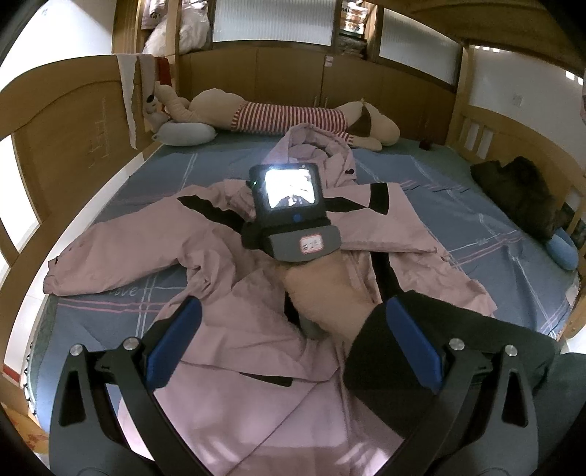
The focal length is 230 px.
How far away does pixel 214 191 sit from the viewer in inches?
18.99

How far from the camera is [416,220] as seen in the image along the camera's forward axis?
44.8 cm

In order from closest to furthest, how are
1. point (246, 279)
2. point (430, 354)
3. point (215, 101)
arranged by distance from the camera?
1. point (430, 354)
2. point (246, 279)
3. point (215, 101)

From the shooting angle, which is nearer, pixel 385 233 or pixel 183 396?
pixel 183 396

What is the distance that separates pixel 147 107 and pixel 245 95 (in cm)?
58.4

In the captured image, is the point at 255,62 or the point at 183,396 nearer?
the point at 183,396

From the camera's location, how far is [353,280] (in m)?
0.337

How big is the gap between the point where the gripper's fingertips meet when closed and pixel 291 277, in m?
0.112

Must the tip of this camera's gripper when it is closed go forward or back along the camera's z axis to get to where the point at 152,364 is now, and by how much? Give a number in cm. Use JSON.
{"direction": "back", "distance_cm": 7.3}

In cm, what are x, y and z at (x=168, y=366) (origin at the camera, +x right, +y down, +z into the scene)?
(-4.9, 5.3, 6.7)

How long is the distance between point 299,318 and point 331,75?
1.304 meters

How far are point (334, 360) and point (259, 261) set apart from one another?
19.3cm

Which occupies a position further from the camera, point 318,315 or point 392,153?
point 392,153

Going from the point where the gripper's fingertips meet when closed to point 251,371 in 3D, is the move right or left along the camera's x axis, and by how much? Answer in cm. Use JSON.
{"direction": "left", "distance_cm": 4.2}

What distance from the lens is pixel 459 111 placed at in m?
1.137

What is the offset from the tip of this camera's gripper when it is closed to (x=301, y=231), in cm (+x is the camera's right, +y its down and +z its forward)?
(1.0, -3.6, 10.5)

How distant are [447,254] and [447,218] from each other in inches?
10.20

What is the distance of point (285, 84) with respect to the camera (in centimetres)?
106.9

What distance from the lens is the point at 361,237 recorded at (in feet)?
1.255

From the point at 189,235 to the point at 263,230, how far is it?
184 millimetres

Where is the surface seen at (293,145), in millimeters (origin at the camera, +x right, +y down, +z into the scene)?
(3, -286, 703)

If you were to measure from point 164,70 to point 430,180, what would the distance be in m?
1.302

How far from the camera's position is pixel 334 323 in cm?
20.7

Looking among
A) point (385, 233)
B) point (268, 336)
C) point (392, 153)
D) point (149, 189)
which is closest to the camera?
point (268, 336)

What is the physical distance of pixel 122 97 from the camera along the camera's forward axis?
51.5 centimetres

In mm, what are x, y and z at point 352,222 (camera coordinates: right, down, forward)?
(113, -19, 412)

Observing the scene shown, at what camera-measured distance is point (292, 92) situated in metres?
1.102
